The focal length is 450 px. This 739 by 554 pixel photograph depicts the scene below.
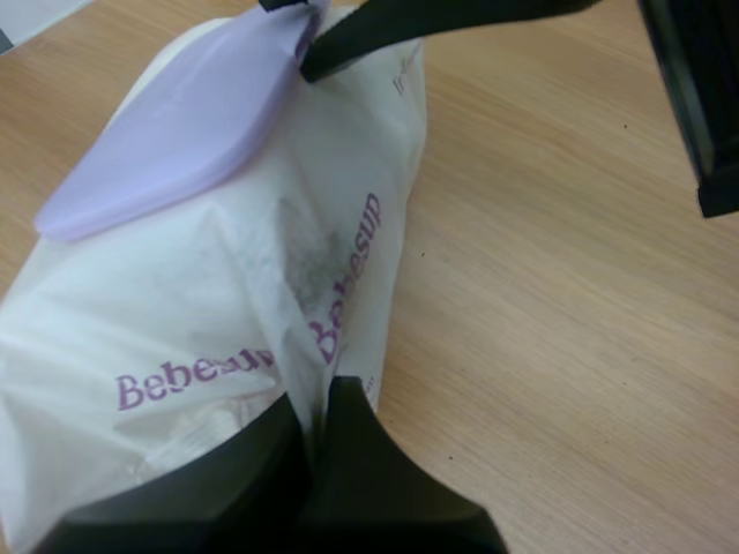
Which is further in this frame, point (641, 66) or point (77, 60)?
point (641, 66)

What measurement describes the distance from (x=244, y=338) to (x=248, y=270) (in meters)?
0.019

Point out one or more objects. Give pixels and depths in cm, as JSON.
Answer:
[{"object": "lilac lid", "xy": [173, 126], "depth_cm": 10.6}, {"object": "wooden table", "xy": [555, 289], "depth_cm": 21.9}]

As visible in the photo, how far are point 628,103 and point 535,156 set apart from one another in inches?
3.23

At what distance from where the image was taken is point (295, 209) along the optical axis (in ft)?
0.340

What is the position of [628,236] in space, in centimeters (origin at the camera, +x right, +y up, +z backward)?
(13.2, 2.1, -23.5)

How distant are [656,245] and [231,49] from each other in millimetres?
223

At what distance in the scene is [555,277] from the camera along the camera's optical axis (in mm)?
222

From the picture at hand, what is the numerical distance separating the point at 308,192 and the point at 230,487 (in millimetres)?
68

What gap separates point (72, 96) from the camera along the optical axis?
0.818ft

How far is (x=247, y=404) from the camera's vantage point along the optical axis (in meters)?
0.112

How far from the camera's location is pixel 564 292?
0.218m

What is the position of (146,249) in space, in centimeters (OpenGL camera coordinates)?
(-5.1, 0.6, -9.9)

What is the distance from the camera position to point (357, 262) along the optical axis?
0.122 metres

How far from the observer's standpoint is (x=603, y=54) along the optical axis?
0.972ft

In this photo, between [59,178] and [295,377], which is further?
[59,178]

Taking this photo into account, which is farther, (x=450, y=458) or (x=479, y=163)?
(x=479, y=163)

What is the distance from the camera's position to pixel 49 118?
24.2cm
